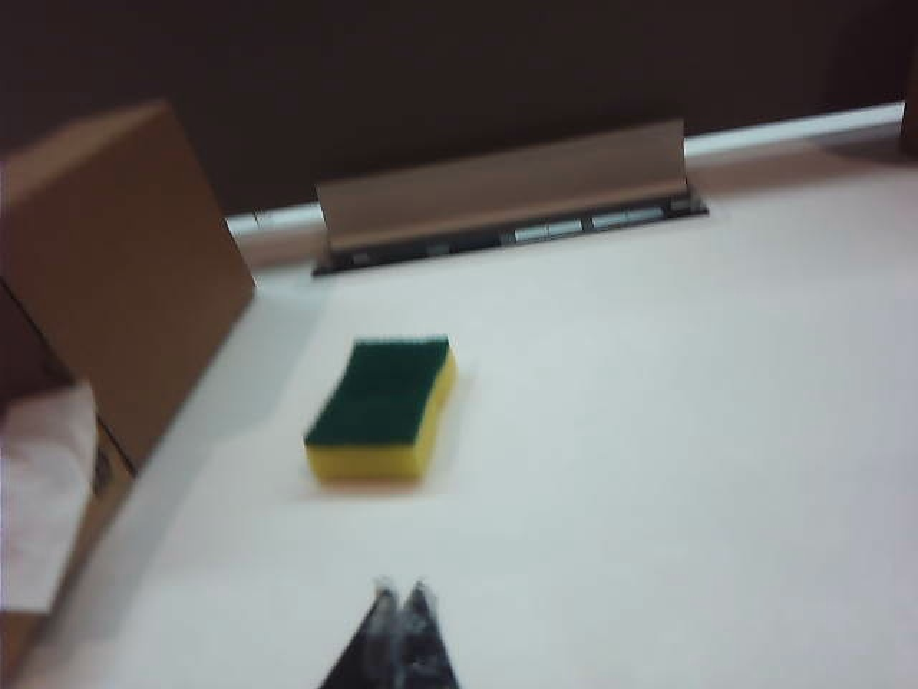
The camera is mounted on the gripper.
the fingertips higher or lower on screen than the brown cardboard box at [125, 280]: Lower.
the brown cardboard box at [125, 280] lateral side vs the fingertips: Left.
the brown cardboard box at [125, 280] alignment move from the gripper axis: 22.9 cm to the left, 11.4 cm down.
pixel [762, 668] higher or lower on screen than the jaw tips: Lower.
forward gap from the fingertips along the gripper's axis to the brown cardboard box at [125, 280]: 33.2 cm.
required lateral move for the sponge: Left.
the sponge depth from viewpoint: 37.9 cm.
